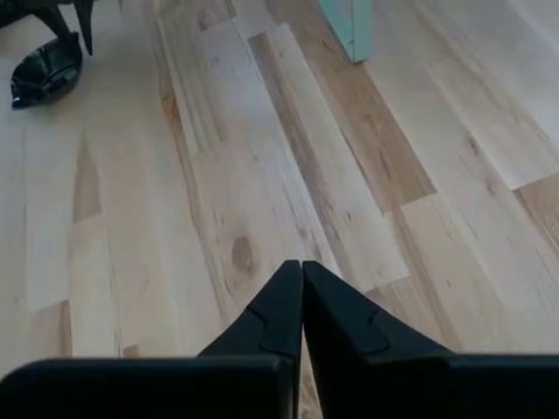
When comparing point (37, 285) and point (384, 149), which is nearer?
point (384, 149)

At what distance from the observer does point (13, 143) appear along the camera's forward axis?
407 mm

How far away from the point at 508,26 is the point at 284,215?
249mm

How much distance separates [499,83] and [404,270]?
0.172m

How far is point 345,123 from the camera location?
0.319 m

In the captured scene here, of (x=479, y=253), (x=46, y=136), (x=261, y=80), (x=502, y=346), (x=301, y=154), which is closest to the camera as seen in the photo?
(x=502, y=346)

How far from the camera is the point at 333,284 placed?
0.088 metres

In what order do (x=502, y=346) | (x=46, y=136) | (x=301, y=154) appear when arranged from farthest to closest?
(x=46, y=136), (x=301, y=154), (x=502, y=346)

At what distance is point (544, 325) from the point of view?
0.231 meters

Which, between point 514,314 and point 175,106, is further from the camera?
point 175,106

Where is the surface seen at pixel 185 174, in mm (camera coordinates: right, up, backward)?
(-84, 32, -336)

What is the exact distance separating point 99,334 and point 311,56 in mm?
306

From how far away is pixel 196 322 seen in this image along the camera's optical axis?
0.280m

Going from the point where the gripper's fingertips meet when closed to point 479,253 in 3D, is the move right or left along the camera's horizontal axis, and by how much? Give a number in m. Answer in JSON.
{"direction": "right", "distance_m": 0.126}

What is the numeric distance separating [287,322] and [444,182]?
0.247 metres

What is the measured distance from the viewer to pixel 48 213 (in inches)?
13.99

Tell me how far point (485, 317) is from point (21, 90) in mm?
487

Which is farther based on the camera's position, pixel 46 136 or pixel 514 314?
pixel 46 136

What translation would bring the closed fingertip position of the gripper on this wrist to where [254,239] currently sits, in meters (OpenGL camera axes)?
(-0.028, -0.005, -0.187)

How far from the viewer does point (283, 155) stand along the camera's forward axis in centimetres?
32.1

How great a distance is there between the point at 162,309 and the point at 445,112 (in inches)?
10.72

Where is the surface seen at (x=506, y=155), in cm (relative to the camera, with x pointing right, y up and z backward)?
(16.5, 4.0, -27.8)

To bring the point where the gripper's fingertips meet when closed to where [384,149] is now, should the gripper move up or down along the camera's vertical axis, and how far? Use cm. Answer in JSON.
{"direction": "up", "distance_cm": 6.6}

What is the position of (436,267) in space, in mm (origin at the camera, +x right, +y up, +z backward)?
(106, -39, -258)

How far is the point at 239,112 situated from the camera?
0.350 m

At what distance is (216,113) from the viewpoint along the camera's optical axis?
1.171 ft

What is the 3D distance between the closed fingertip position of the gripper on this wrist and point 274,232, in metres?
0.186
